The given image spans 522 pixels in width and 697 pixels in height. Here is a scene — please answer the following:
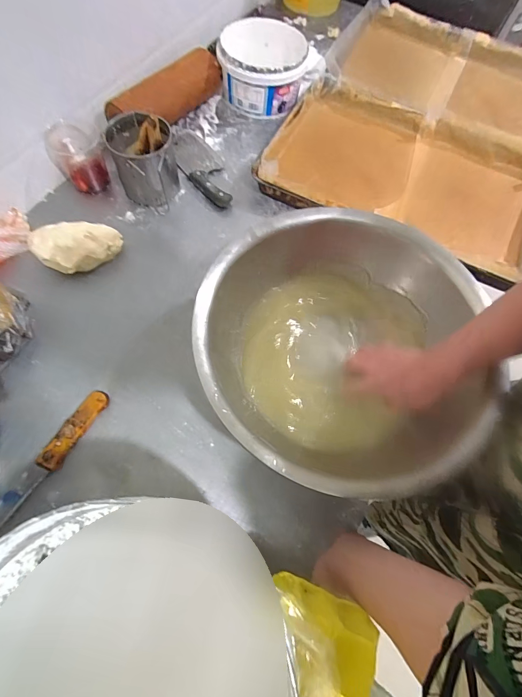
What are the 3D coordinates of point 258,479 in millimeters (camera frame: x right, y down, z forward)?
(-4, 197, 498)

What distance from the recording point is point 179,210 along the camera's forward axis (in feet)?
2.31

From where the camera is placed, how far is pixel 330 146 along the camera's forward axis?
77.6 cm

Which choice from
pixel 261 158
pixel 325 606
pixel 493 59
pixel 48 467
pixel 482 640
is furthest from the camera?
pixel 493 59

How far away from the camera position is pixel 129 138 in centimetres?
63.8

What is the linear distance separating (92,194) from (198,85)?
34.7 cm

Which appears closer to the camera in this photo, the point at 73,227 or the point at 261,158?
the point at 73,227

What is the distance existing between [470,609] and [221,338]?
42.7 cm

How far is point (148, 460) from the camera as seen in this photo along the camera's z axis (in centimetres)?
50.1

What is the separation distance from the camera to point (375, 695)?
2.139 feet

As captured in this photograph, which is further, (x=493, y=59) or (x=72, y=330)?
(x=493, y=59)

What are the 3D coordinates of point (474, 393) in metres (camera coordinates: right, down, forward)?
(0.321, 0.068, 0.501)

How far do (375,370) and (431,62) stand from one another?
103.7cm

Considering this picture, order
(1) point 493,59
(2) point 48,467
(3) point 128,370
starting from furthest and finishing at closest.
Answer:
(1) point 493,59 → (3) point 128,370 → (2) point 48,467

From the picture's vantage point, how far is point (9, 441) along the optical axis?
19.34 inches

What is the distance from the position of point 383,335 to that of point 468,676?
0.43 m

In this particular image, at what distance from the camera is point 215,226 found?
2.235 feet

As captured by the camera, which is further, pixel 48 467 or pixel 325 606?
pixel 48 467

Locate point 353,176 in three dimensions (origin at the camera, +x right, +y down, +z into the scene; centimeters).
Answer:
(21.0, -38.9, 75.1)

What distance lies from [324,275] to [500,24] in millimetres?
1129

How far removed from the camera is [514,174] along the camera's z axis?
2.559ft

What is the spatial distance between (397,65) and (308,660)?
136.6 cm

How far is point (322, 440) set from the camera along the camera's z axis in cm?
50.6
